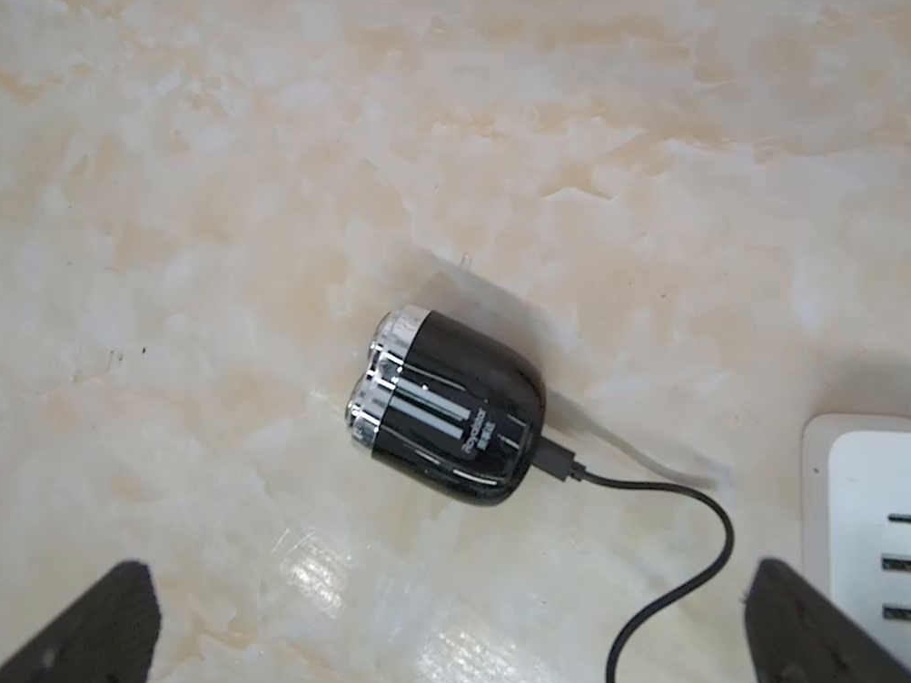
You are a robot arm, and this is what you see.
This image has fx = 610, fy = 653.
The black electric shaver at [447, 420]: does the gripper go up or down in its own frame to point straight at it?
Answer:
down
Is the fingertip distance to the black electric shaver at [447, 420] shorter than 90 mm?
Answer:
nope
